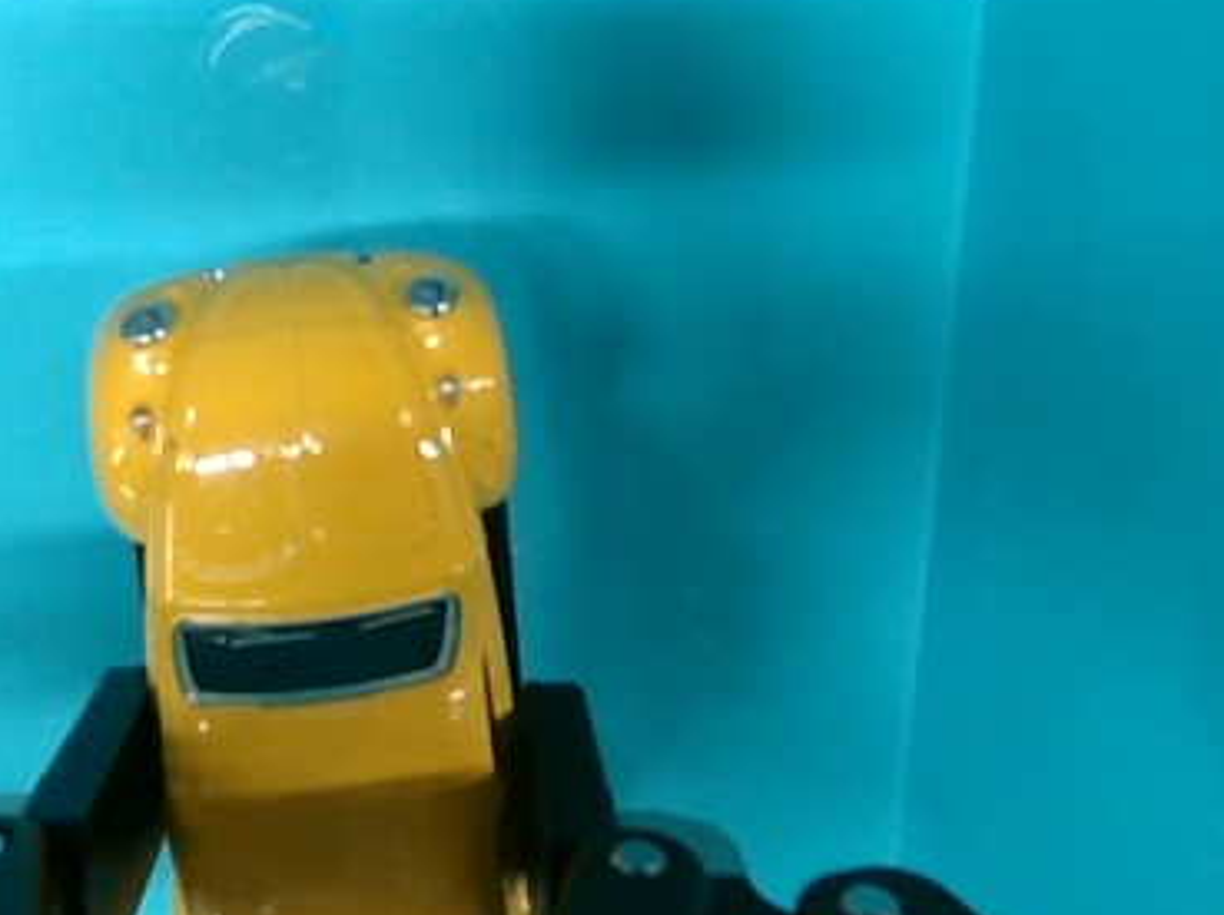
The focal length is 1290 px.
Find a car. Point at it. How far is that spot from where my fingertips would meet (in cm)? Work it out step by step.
Where the fingertips would meet: at (341, 795), depth: about 16.4 cm
Car: at (313, 492), depth: about 13.2 cm
Ahead = object depth - fingertip depth = 13.2 - 16.4 = -3.2 cm
Right of the fingertips: about -0.1 cm
Down from the fingertips: about -4.4 cm
Straight-line distance = sqrt(ahead^2 + right^2 + down^2) = sqrt((-3.2)^2 + (-0.1)^2 + (-4.4)^2) = 5.4 cm
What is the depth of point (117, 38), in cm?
18.5
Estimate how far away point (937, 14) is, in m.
0.188
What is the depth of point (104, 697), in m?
0.151
